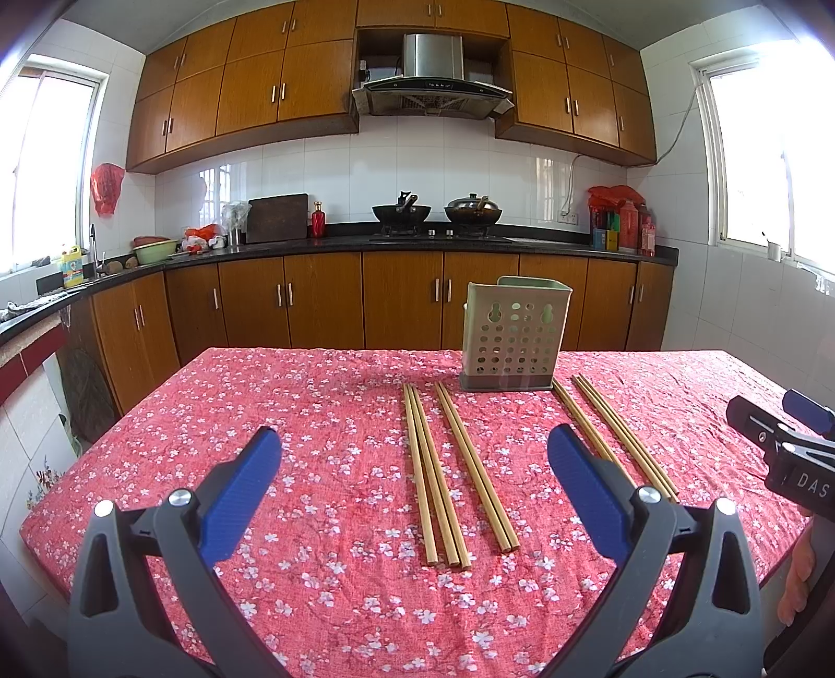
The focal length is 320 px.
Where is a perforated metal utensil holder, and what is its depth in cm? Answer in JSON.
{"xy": [514, 321], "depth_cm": 38.7}
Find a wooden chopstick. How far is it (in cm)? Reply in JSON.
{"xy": [494, 519], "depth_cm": 21.7}
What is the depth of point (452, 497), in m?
0.248
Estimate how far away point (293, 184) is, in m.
1.811
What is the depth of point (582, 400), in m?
0.397
